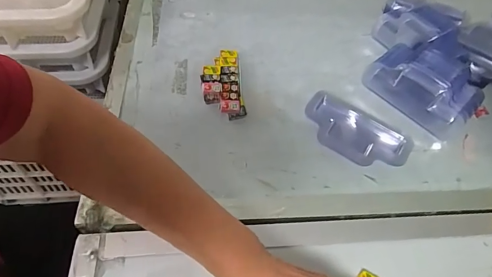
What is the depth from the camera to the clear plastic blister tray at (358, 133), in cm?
46.0
